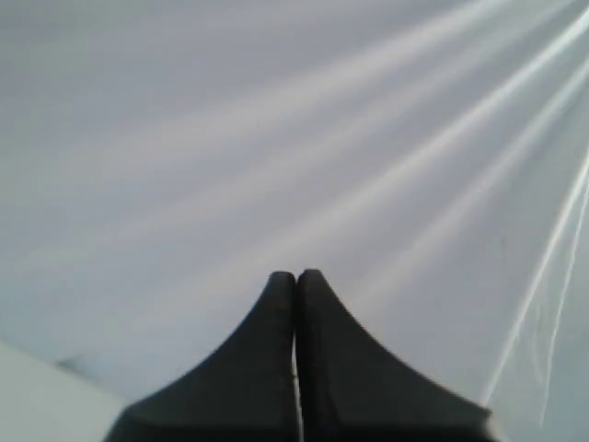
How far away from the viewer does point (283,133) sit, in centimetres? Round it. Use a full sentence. The distance from the camera to point (283,133) is 64 centimetres.
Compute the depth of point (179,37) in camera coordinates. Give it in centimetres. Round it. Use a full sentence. Point (179,37) appears at a camera distance of 61 centimetres.
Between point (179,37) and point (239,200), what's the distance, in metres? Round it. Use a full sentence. Going straight from point (179,37) to point (239,200) covers 0.23 metres.
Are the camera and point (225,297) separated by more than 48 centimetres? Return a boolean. True
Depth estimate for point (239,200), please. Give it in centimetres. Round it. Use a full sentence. Point (239,200) is at a depth of 64 centimetres.
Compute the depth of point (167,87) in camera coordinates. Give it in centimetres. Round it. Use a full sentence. From the viewpoint of this photo, point (167,87) is 61 centimetres away.
